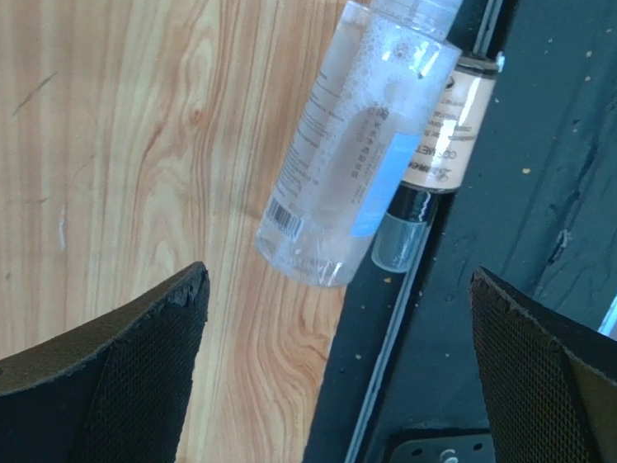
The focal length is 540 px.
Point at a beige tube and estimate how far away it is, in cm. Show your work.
Location: (440, 146)
Opposite edges: (427, 189), (486, 61)
Span in pixels = sqrt((486 - 427)^2 + (189 - 61)^2) = 141 px
Real span ≈ 5.3 cm
Depth = focal length * real span / span in pixels = 540 * 5.3 / 141 = 20.3 cm
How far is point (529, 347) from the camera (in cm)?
10.3
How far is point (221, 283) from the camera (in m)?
0.228
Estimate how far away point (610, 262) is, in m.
0.276
